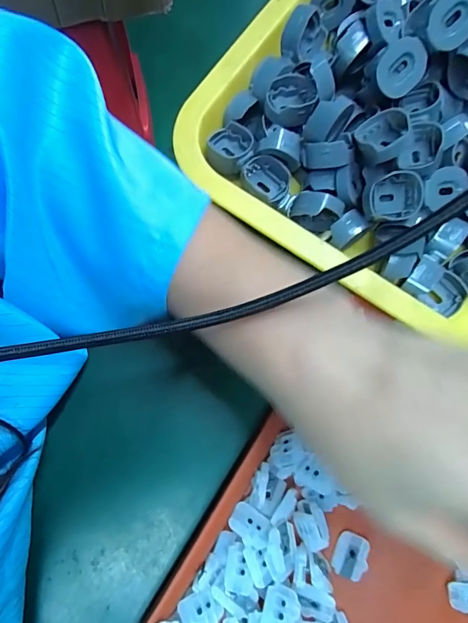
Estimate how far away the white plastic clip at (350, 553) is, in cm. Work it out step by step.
Opposite edges: (359, 535), (343, 578)
Real span: about 2.4 cm
Span in pixels = sqrt((359 - 343)^2 + (578 - 535)^2) = 46 px
Focal length: about 390 px
Depth = focal length * real span / span in pixels = 390 * 2.4 / 46 = 20.3 cm
